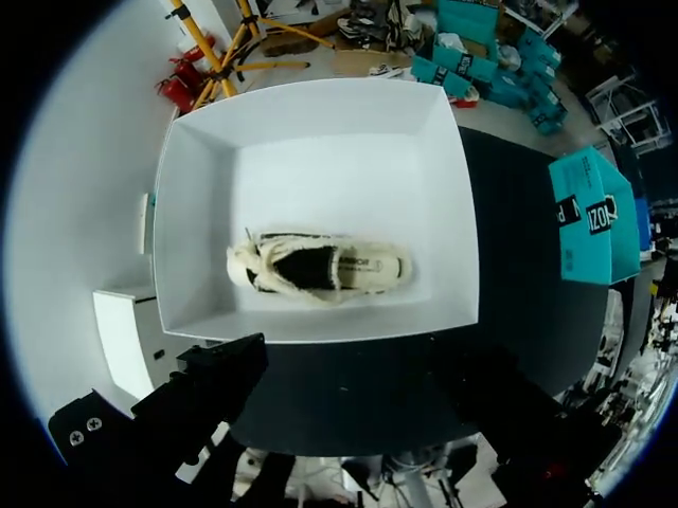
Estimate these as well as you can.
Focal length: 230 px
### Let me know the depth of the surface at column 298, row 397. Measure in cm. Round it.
~35 cm

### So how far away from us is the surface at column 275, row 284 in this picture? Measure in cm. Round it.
~26 cm

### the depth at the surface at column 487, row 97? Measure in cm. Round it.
~103 cm

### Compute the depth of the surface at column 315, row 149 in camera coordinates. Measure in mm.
~338 mm

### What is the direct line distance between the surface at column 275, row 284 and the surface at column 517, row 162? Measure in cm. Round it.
~52 cm

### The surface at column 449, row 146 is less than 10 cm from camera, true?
Nope

